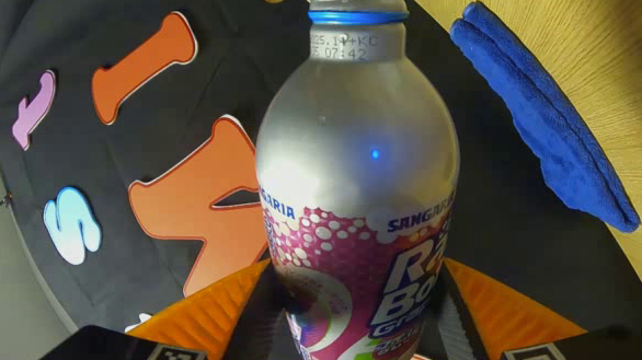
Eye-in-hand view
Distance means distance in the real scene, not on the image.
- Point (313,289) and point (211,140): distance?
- Approx. 51.2 cm.
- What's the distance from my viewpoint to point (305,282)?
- Approx. 10.2 cm.
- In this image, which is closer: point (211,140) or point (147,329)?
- Point (147,329).
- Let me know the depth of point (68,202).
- Approx. 72.3 cm.
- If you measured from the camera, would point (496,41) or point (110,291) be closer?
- Point (496,41).
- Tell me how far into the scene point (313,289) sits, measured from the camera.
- Approx. 10.2 cm.
